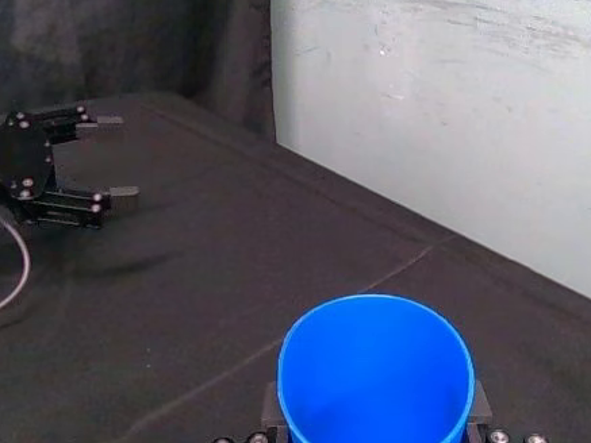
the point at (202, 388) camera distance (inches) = 13.3
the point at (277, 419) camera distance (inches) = 6.4
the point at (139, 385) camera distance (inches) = 13.4
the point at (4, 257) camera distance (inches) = 18.1
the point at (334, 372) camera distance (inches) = 7.3
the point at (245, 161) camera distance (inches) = 25.1
